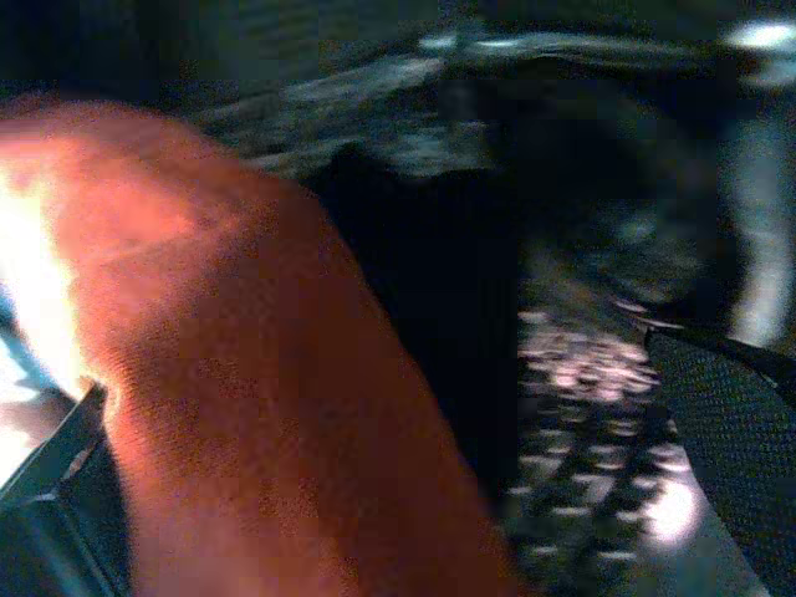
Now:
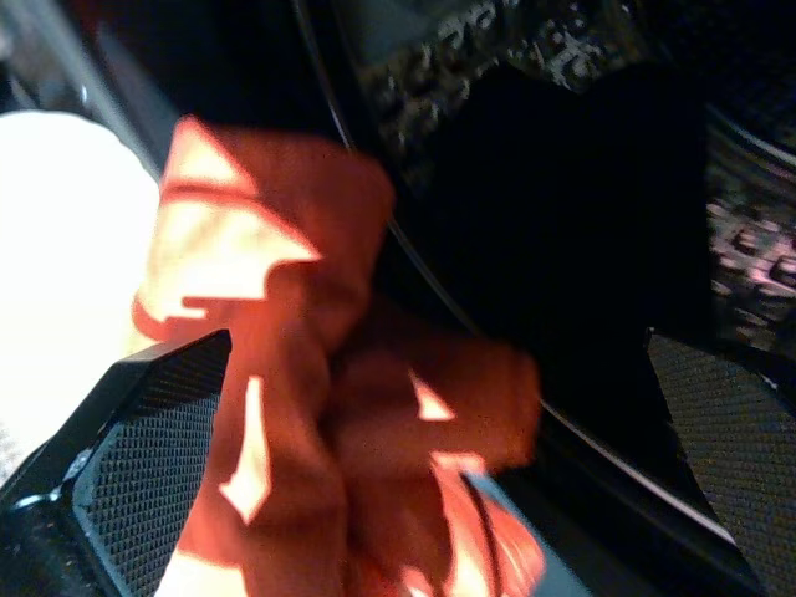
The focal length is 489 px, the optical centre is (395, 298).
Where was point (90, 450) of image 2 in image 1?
on the gripper
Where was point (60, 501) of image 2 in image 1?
on the gripper
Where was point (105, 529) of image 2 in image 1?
on the gripper
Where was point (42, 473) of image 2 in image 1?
on the gripper
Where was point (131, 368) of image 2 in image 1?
on the gripper
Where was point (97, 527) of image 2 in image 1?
on the gripper
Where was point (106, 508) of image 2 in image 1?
on the gripper
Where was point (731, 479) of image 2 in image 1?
on the gripper
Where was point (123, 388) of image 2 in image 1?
on the gripper
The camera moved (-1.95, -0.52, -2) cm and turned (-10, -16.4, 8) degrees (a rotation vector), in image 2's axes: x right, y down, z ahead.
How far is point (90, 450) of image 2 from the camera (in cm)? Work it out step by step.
Match in image 1: it moves with the camera, so can't triangulate
Estimated depth ≈ 6.0 cm
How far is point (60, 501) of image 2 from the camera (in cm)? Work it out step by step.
Match in image 1: it moves with the camera, so can't triangulate
Estimated depth ≈ 5.5 cm
